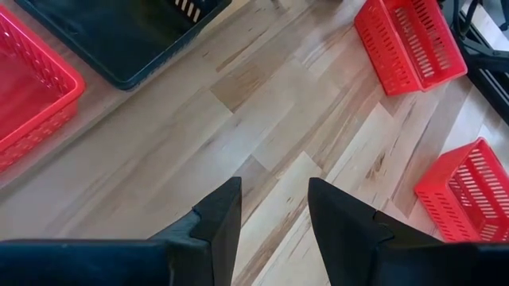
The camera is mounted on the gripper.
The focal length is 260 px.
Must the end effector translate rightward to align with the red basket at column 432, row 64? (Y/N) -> Y
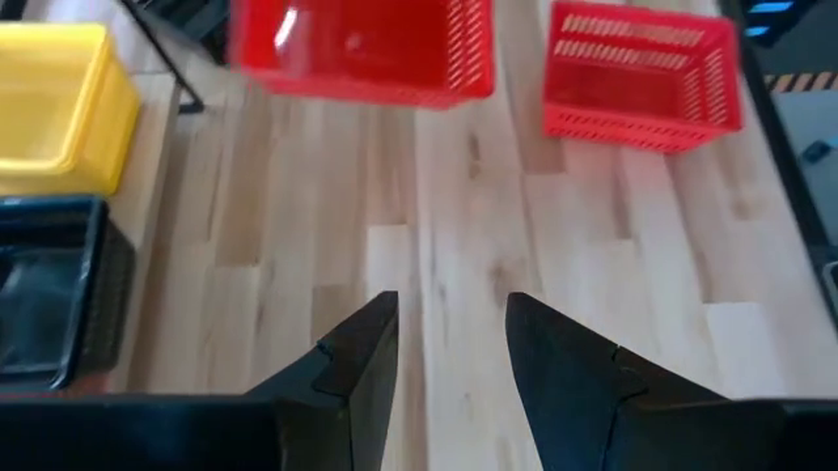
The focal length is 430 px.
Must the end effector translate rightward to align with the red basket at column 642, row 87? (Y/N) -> Y
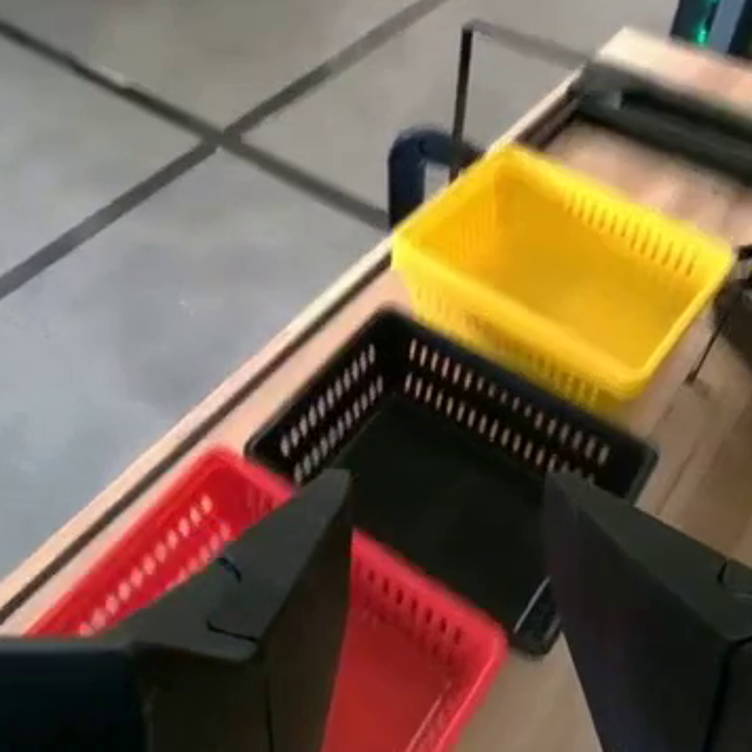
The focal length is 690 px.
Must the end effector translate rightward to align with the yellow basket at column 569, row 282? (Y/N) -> Y
